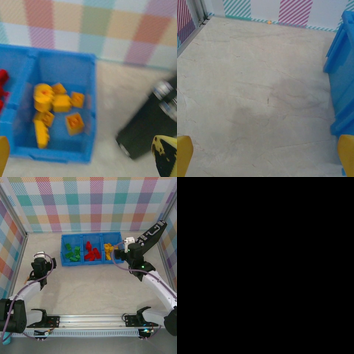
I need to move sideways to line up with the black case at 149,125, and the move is 4 in right.
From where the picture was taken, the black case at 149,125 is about 8 in away.
